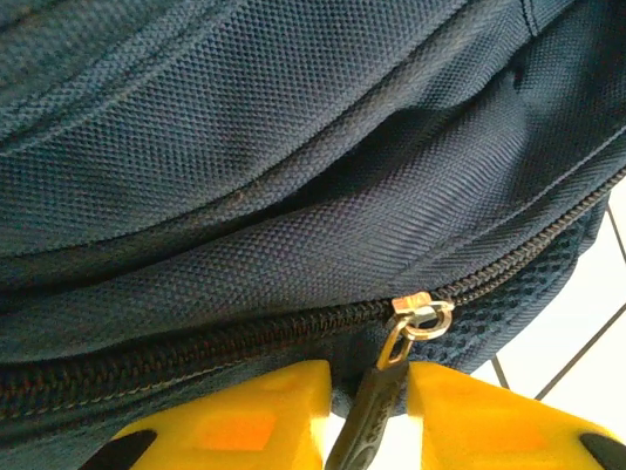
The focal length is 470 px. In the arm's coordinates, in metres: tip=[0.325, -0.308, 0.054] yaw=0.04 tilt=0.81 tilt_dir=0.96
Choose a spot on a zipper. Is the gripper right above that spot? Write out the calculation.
Zipper: at (54, 386)
Going straight down, the gripper lands at: (340, 373)
Offset right in the image ~ -0.054 m
Offset up in the image ~ 0.003 m
Image right, in the arm's axes = (cos(yaw), sin(yaw)) = (cos(0.04), sin(0.04)) = (0.999, 0.040)
Image up, in the arm's axes = (-sin(yaw), cos(yaw)) = (-0.040, 0.999)
Move = offset right * image right + offset up * image up = -0.054 * (0.999, 0.040) + 0.003 * (-0.040, 0.999) = (-0.054, 0.001) m
New position = tip + move = (0.325, -0.308) + (-0.054, 0.001) = (0.271, -0.307) m
Distance to move = sqrt((-0.054)**2 + 0.001**2) = 0.054 m
Lined up (within 0.02 m)? 0.054 >= 0.02, so no
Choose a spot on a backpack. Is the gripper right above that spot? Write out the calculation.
Backpack: at (260, 135)
Going straight down, the gripper lands at: (340, 373)
Offset right in the image ~ -0.028 m
Offset up in the image ~ 0.043 m
Image right, in the arm's axes = (cos(yaw), sin(yaw)) = (cos(0.04), sin(0.04)) = (0.999, 0.040)
Image up, in the arm's axes = (-sin(yaw), cos(yaw)) = (-0.040, 0.999)
Move = offset right * image right + offset up * image up = -0.028 * (0.999, 0.040) + 0.043 * (-0.040, 0.999) = (-0.030, 0.042) m
New position = tip + move = (0.325, -0.308) + (-0.030, 0.042) = (0.295, -0.266) m
Distance to move = sqrt((-0.030)**2 + 0.042**2) = 0.052 m
Lined up (within 0.02 m)? 0.052 >= 0.02, so no
